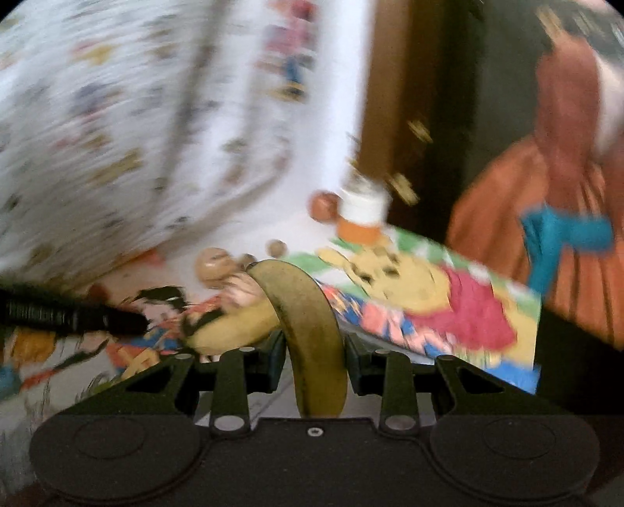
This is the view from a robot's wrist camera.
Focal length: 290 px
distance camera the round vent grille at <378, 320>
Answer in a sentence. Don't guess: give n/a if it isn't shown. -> n/a
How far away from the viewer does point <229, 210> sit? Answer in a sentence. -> Point <229, 210> sits 47.0 centimeters from the camera.
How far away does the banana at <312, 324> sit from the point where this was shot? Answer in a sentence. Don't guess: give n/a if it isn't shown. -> The camera sees the banana at <312, 324> at a depth of 14.0 centimeters.
